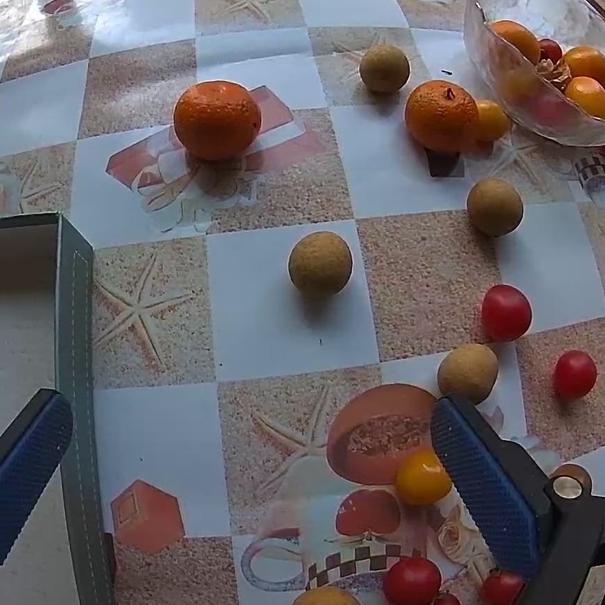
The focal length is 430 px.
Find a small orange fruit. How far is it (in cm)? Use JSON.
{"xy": [215, 114], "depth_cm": 17.1}
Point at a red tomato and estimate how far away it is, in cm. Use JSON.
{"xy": [413, 581], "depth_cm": 12.1}
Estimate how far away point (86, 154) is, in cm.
20.5
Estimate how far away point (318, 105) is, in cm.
20.7
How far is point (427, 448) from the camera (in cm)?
15.3
